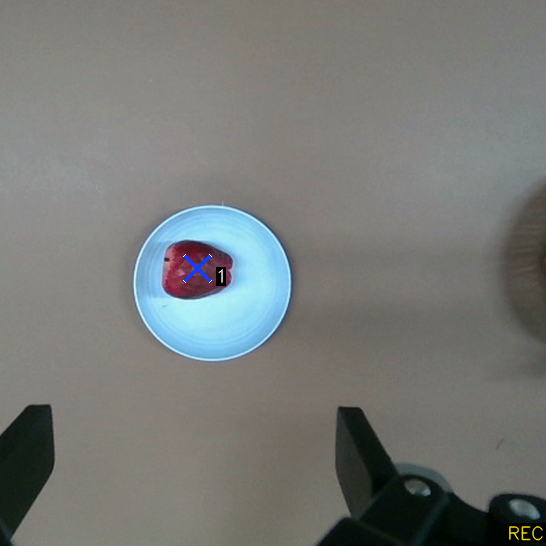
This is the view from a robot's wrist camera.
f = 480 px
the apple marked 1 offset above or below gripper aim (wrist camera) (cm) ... up 1
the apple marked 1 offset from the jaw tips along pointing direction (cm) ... 40
